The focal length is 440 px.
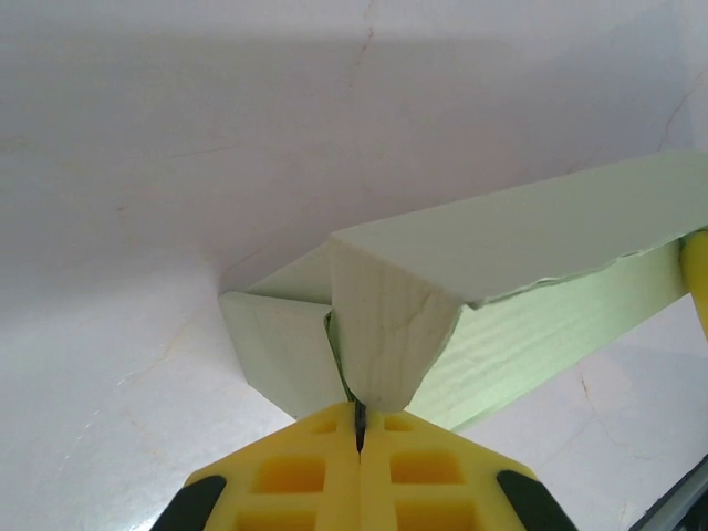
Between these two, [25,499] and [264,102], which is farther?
[264,102]

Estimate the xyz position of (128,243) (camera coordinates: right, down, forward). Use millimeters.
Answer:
(-83, -8, 160)

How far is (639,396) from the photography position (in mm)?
327

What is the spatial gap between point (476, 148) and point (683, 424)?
0.305 meters

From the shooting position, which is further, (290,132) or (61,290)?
(290,132)

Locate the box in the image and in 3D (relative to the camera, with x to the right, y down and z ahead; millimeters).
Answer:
(387, 315), at (6, 9, 74)

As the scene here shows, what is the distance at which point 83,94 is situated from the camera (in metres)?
0.153

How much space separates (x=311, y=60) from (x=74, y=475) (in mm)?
190

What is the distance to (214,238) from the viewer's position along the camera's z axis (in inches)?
6.88

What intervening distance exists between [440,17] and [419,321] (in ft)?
0.737

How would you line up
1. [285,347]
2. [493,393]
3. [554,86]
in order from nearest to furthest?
[285,347] < [493,393] < [554,86]

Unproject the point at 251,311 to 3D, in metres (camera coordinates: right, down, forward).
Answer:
(-0.031, 0.014, 0.133)

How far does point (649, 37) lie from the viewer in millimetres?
343

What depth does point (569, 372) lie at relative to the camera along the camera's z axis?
0.933 ft

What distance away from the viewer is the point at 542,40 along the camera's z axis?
278mm

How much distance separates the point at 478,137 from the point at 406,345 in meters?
0.207

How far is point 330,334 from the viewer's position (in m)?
0.089

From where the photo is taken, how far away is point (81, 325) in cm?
15.2
